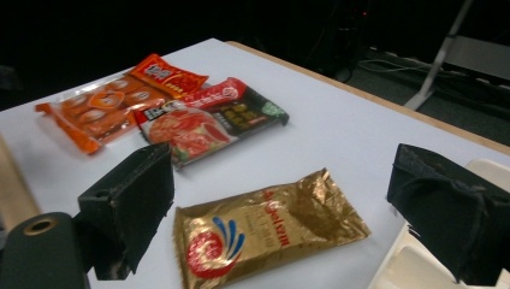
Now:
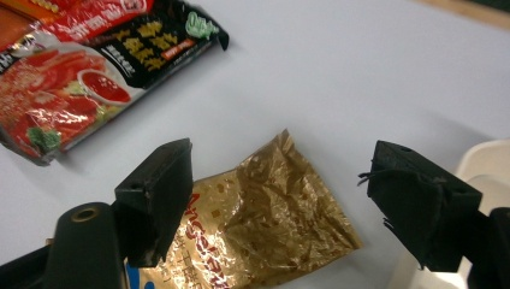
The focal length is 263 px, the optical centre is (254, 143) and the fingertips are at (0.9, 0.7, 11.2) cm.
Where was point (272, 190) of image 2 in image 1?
[314, 199]
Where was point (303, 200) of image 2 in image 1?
[334, 207]
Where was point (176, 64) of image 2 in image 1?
[257, 127]
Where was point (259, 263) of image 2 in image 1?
[307, 233]
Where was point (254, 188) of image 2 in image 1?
[304, 196]
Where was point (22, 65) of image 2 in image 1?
[168, 115]
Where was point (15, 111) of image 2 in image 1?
[161, 138]
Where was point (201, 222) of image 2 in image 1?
[275, 205]
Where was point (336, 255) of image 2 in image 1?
[354, 239]
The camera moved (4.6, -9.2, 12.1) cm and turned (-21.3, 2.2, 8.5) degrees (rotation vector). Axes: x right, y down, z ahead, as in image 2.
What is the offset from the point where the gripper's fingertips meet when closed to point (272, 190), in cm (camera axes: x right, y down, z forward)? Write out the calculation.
Same point in image 1: (314, 199)
Lens distortion: small
With the camera's turn undone = (314, 199) rotated by (21.3, -2.2, -8.5) degrees = (303, 92)
Disparity in y = 92 − 190 = -98 px
Pixels from centre = 92 − 143 = -51 px
Depth = (focal length × move down − pixels from centre × move ahead) / disparity = (263 × (-9.2) − (-51) × 12.1) / (-98) = (-2419.6 − (-617.1)) / (-98) = -1802.5 / (-98) = 18.4 cm
Right of the camera = (x − centre x) × depth / focal length = (272 − 254) × 18.4 / 263 = 1.3 cm
Down from the camera = (y − centre y) × depth / focal length = (190 − 143) × 18.4 / 263 = 3.3 cm
From the fingertips = (right, down, depth) − fingertips = (1.3, 3.3, 18.4) − (0.9, 0.7, 11.2) = (0.4, 2.6, 7.2) cm
Between the fingers? no
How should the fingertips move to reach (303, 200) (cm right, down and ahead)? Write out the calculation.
Same point in image 1: (334, 207)
Lens distortion: small
With the camera's turn undone = (334, 207) rotated by (21.3, -2.2, -8.5) degrees = (323, 96)
Disparity in y = 96 − 200 = -104 px
Pixels from centre = 96 − 143 = -47 px
Depth = (focal length × move down − pixels from centre × move ahead) / disparity = (263 × (-9.2) − (-47) × 12.1) / (-104) = (-2419.6 − (-568.7)) / (-104) = -1850.9 / (-104) = 17.8 cm
Right of the camera = (x − centre x) × depth / focal length = (303 − 254) × 17.8 / 263 = 3.3 cm
Down from the camera = (y − centre y) × depth / focal length = (200 − 143) × 17.8 / 263 = 3.9 cm
From the fingertips = (right, down, depth) − fingertips = (3.3, 3.9, 17.8) − (0.9, 0.7, 11.2) = (2.4, 3.2, 6.6) cm
Between the fingers? no
